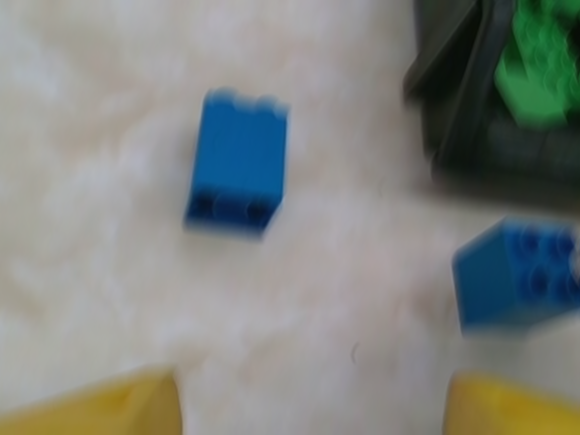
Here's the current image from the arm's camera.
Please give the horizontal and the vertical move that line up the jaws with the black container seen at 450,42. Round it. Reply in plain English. To point right at the black container seen at 450,42, I need to shift 6 centimeters to the right and 2 centimeters up.
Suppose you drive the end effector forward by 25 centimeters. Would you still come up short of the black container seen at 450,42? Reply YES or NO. NO
